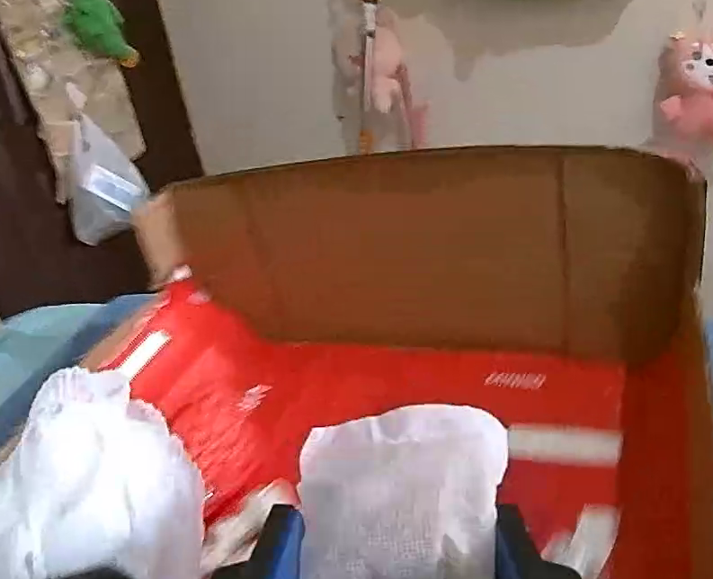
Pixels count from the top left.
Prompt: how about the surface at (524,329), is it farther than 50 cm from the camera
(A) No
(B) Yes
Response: A

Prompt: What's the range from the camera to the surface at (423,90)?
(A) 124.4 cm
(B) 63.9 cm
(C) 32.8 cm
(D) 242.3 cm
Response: A

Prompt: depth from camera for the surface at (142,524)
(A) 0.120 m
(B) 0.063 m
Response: A

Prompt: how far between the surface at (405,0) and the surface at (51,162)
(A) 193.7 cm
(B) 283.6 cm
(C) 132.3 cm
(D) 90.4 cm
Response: D

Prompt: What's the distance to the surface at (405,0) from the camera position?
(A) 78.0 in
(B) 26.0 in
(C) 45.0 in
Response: C

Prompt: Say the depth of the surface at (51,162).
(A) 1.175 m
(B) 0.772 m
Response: A

